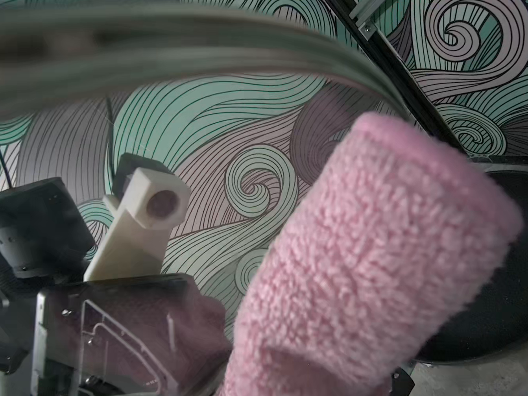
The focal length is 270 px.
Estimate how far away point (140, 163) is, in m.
0.172
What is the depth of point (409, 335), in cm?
6.1
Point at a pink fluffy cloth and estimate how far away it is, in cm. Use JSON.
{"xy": [388, 250], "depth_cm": 5.6}
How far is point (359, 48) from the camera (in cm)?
56.9
